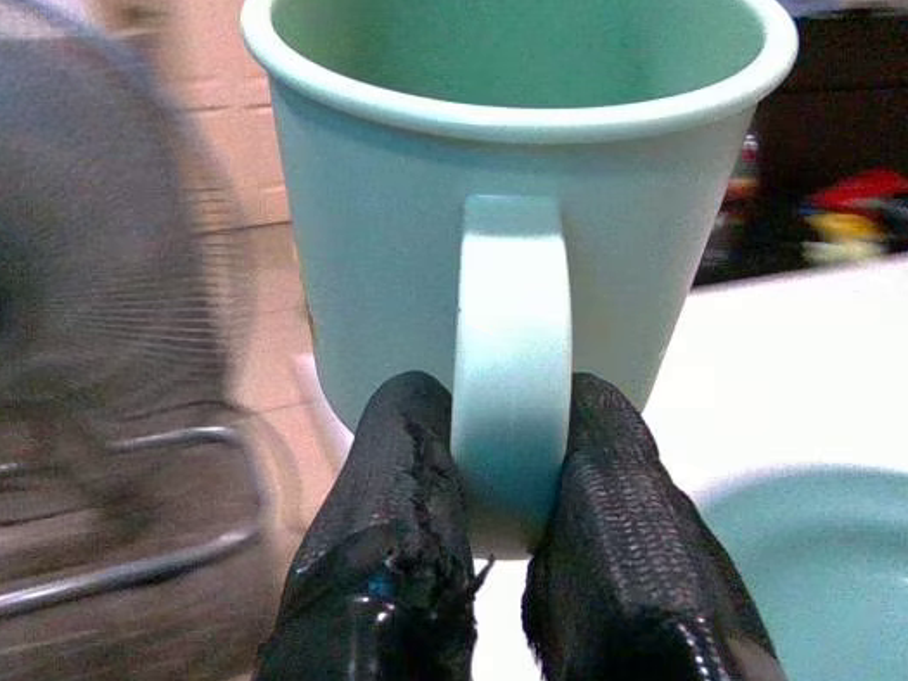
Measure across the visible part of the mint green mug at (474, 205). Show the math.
True size ~ 7.4 cm
Endpoints: (278, 120), (684, 296)
Size in the image = sqrt((684 - 278)**2 + (296 - 120)**2) = 443 px
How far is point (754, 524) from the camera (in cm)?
29.2
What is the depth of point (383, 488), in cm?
6.7
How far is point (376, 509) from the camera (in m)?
0.064
